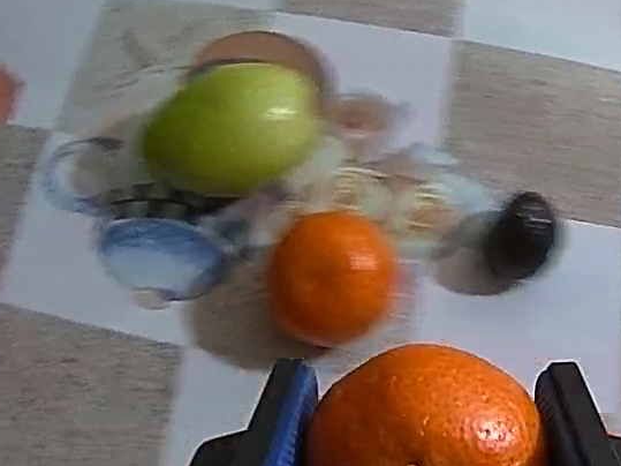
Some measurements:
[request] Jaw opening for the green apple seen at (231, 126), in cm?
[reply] 5.5
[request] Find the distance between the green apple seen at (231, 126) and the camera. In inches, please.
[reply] 7.7
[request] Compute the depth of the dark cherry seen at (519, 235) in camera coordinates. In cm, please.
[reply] 20.6
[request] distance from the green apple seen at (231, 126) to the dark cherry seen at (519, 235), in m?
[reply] 0.089
